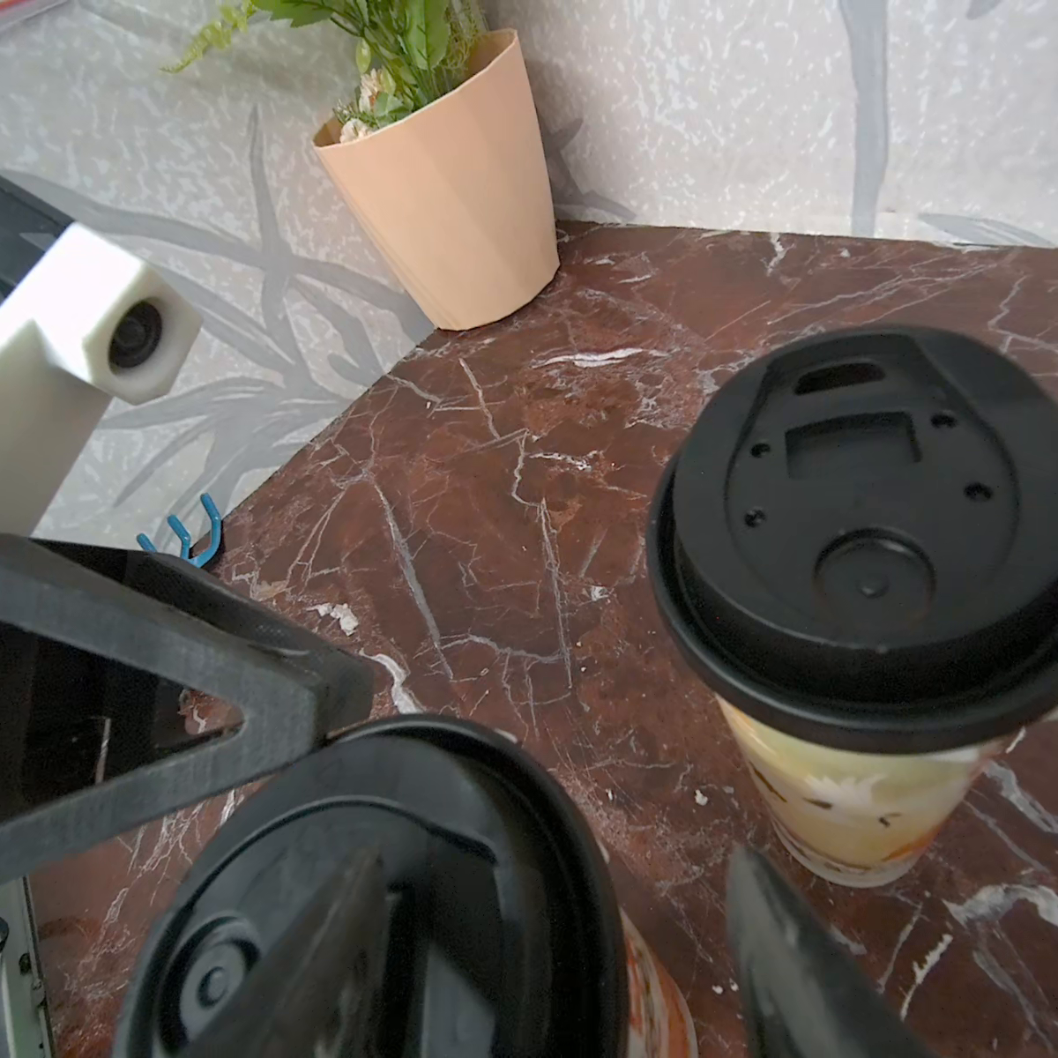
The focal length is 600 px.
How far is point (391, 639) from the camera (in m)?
0.389
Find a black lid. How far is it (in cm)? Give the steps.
Position in the image: (891, 531)
Opposite edges: (782, 729), (1010, 361)
Apparent size = √((1010 - 782)² + (729 - 361)²) = 433 px
True size ≈ 7.9 cm
Distance from the camera = focal length · true size / apparent size = 600 · 7.9 / 433 = 10.9 cm
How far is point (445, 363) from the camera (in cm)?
58.8
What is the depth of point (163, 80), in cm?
48.6
